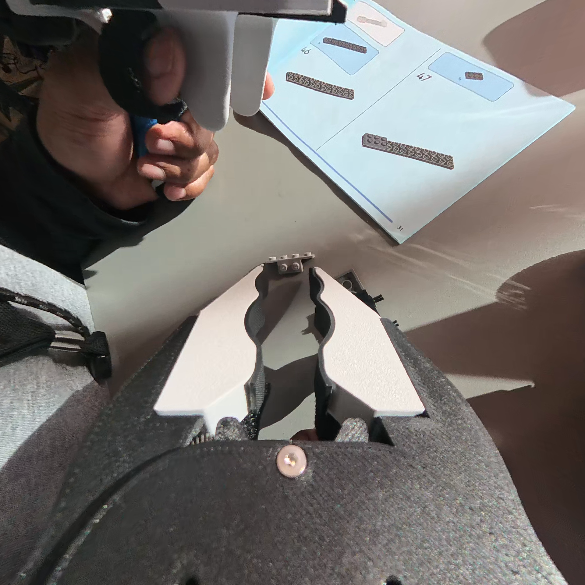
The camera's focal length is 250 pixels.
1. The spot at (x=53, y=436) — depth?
About 5.5 inches.
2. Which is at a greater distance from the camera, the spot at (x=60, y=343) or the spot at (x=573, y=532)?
The spot at (x=60, y=343).
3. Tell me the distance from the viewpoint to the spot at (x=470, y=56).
About 6.7 inches.
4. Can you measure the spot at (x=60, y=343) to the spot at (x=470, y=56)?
About 13.6 inches.
